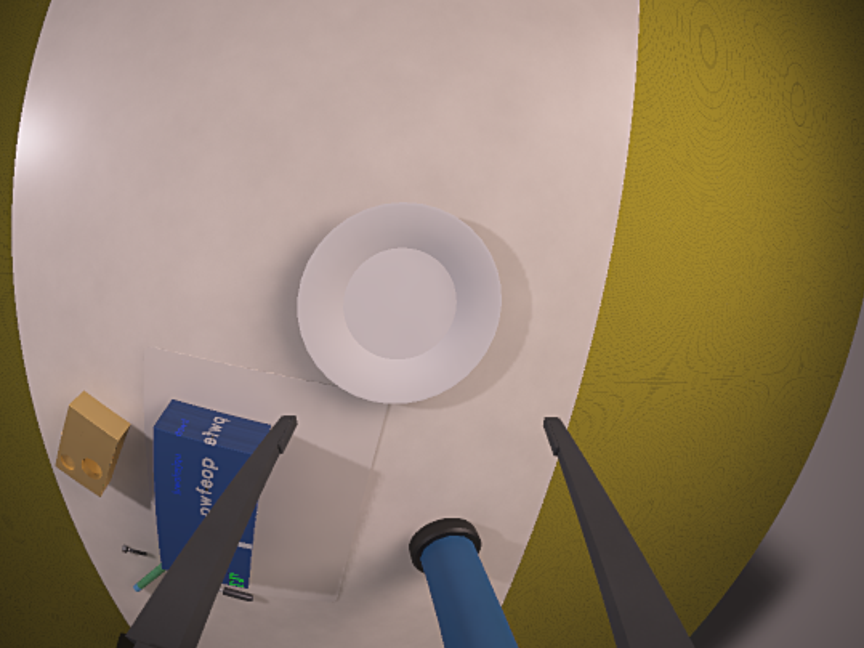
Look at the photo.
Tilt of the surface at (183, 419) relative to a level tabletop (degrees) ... 90 degrees
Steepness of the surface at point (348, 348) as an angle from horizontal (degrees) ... 23 degrees
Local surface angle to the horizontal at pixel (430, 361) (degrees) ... 23 degrees
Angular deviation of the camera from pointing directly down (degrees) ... 22 degrees
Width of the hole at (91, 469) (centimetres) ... 2.7 centimetres
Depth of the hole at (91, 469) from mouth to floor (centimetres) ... 1.0 centimetres
